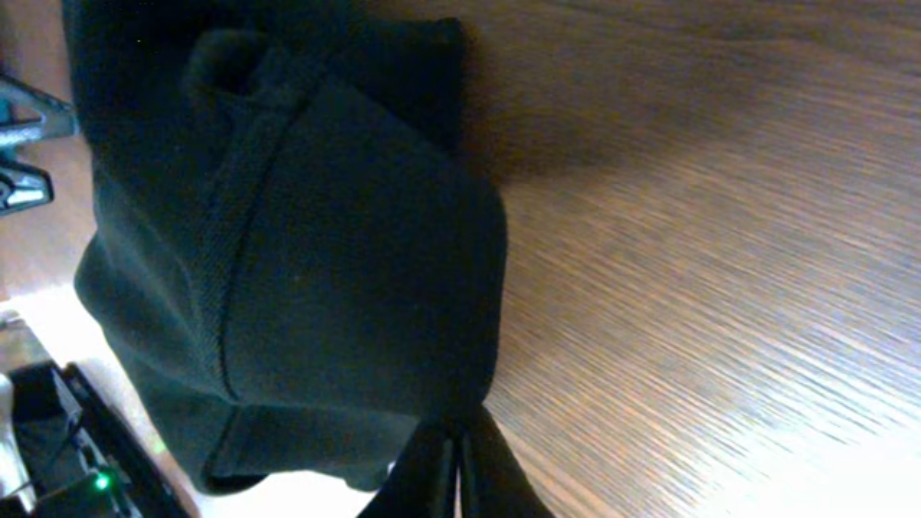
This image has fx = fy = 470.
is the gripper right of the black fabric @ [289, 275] Yes.
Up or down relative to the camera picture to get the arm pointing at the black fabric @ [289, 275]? Up.
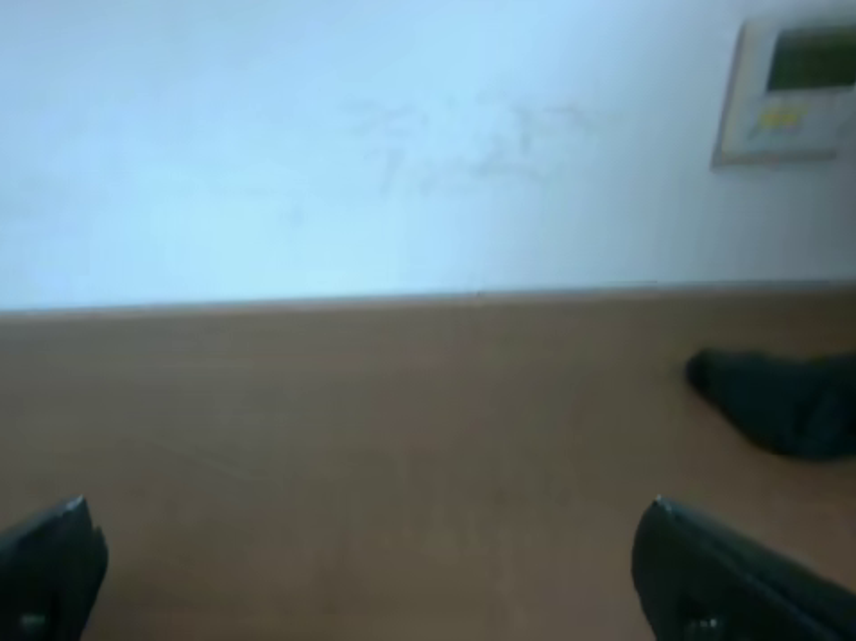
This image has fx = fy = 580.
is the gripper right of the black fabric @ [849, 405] No.
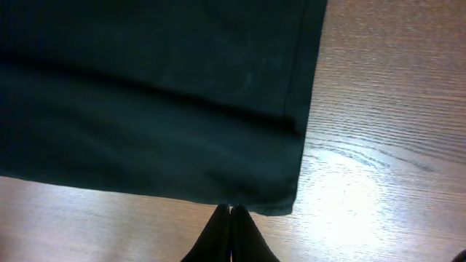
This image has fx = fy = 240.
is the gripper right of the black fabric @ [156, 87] Yes.
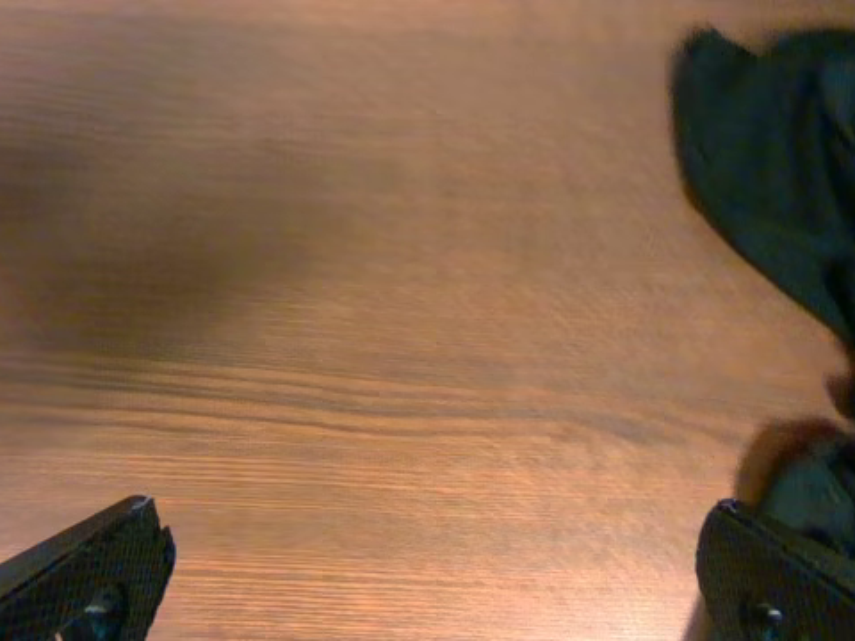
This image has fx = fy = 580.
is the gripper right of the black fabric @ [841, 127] No.
